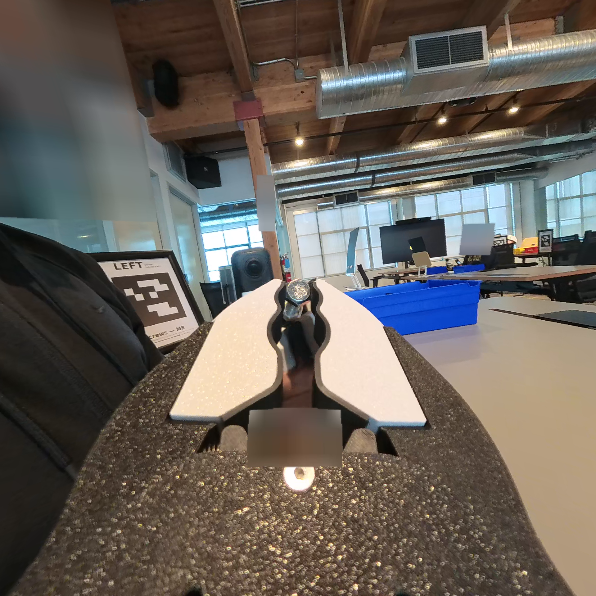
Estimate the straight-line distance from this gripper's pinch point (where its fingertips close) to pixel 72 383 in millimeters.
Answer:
180

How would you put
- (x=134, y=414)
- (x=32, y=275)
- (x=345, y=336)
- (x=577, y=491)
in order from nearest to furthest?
(x=134, y=414) < (x=345, y=336) < (x=577, y=491) < (x=32, y=275)

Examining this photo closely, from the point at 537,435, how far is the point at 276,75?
12.747ft

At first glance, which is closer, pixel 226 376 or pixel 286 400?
pixel 226 376

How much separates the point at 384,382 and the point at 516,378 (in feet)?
1.25

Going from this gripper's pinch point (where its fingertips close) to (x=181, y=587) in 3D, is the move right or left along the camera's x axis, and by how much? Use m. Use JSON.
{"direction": "left", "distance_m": 0.016}

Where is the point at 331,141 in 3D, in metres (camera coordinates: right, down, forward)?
(0.583, -2.735, 4.368)

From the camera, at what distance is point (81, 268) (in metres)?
0.28

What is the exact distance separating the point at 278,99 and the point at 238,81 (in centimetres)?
50.2

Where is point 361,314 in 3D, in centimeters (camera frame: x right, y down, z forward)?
(2.5, 0.6, 9.9)

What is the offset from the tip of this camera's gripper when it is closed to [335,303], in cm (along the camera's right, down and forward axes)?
(1.6, 1.3, -4.0)

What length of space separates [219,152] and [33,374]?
4716mm

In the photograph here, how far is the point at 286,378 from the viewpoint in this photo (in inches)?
8.81

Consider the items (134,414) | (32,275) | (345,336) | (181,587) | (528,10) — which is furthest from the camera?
(528,10)

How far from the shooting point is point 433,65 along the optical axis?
7.371 feet

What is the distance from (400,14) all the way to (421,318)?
142.95 inches

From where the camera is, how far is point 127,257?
700 millimetres

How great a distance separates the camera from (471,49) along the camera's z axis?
223.0cm

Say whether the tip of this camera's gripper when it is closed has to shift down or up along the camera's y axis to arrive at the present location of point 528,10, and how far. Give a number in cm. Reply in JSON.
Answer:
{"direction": "up", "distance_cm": 313.8}

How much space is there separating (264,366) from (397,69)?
10.722 ft

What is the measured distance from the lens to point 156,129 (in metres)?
3.01

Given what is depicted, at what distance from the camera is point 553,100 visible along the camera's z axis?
379.4 centimetres

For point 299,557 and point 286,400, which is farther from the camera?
point 286,400

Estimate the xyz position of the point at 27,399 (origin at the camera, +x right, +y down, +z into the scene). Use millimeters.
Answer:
(-164, 62, 152)

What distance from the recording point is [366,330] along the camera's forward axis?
0.295ft

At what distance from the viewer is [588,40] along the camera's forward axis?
2.35 m

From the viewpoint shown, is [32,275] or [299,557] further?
[32,275]
